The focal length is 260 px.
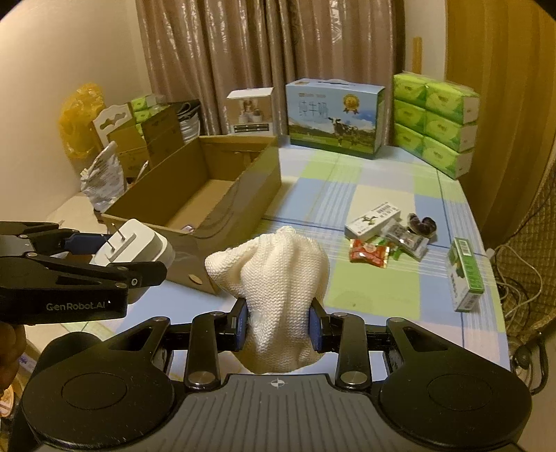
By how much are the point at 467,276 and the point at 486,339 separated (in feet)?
0.357

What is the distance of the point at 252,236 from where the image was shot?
0.503m

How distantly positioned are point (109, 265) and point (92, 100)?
5.650 ft

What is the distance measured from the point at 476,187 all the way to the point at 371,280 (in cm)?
70.3

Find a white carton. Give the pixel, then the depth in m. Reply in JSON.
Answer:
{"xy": [372, 221], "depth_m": 0.464}

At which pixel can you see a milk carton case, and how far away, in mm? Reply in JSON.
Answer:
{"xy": [334, 116], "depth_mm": 669}

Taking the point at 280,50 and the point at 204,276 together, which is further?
the point at 280,50

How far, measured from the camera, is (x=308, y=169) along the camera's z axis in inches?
26.64

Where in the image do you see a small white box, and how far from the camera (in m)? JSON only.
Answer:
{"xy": [248, 111], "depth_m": 0.705}

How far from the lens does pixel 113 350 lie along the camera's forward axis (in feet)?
0.198

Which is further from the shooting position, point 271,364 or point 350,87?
point 350,87

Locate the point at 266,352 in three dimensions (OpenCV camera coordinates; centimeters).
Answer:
(-0.5, 5.4, 11.8)

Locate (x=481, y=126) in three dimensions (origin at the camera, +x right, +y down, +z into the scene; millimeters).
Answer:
(656, -364, 580)

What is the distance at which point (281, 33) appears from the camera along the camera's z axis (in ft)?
3.943

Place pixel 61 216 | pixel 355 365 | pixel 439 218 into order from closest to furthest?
pixel 355 365, pixel 439 218, pixel 61 216

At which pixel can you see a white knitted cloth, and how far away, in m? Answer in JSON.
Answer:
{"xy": [278, 275], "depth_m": 0.122}

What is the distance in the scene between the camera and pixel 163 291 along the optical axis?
414 mm

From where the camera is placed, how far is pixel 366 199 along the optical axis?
562 millimetres

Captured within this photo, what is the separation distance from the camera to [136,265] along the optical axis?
0.160 metres

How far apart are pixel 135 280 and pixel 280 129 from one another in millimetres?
778

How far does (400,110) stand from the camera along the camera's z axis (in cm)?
66.9
